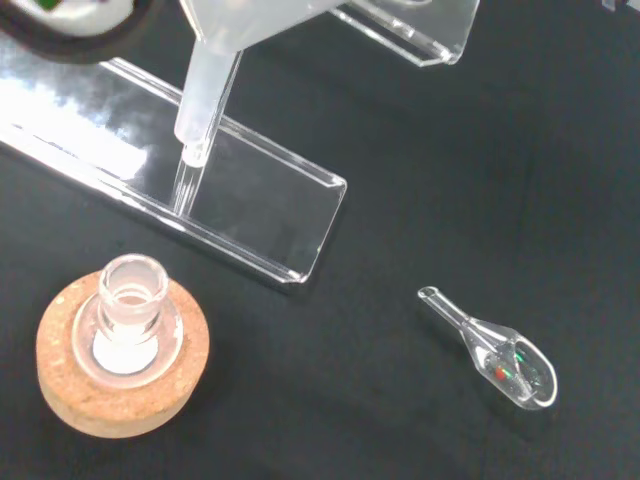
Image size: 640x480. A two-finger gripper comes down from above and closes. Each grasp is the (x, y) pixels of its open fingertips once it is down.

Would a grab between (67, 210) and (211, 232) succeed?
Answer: No

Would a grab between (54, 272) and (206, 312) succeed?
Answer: Yes

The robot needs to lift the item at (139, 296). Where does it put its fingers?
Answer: [[39, 289], [210, 314]]

